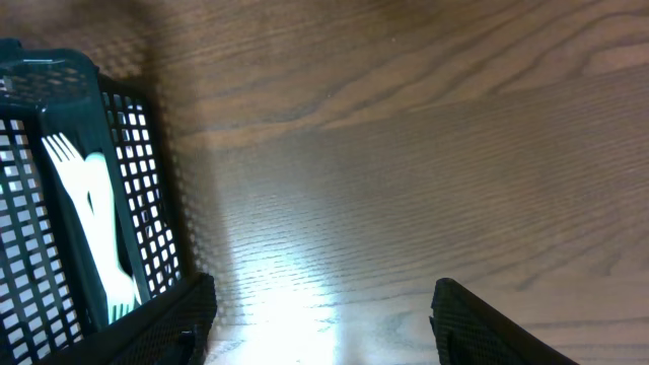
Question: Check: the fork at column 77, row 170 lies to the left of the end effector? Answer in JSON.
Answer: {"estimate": true}

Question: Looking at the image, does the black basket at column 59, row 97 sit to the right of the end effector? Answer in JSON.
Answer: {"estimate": false}

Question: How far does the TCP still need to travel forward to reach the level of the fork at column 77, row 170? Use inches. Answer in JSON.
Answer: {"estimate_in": 7.6}

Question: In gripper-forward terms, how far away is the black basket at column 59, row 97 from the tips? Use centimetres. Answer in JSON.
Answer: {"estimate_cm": 20.1}

